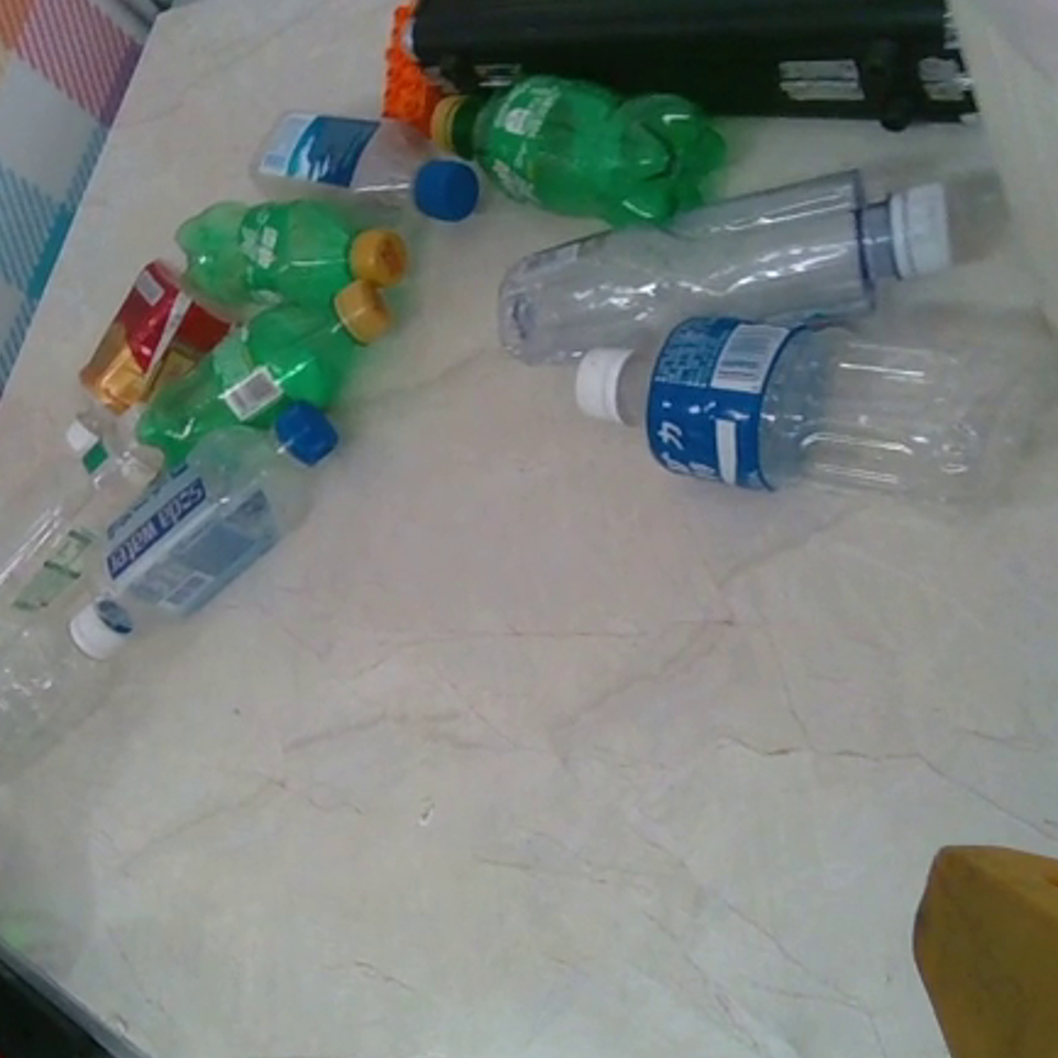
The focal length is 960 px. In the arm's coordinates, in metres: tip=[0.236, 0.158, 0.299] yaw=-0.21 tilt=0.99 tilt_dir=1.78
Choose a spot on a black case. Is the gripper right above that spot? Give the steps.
Black case: pixel (746, 35)
Where the gripper would land: (893, 947)
Error right in the image ≈ 0.019 m (measured parallel to the ground, though from here the point appears left of the landing spot)
Error up in the image ≈ 0.343 m
Image right, in the arm's axes = (cos(yaw), sin(yaw)) = (cos(-0.21), sin(-0.21)) = (0.978, -0.208)
Image up, in the arm's axes = (-sin(yaw), cos(yaw)) = (0.208, 0.978)
Move = error right × image right + error up × image up = 0.019 × (0.978, -0.208) + 0.343 × (0.208, 0.978) = (0.090, 0.332) m
Target = tip + move = (0.236, 0.158) + (0.090, 0.332) = (0.326, 0.490) m
Distance to move = √(0.090² + 0.332²) = 0.344 m
Lined up (within 0.02 m)? 0.344 ≥ 0.02, so no
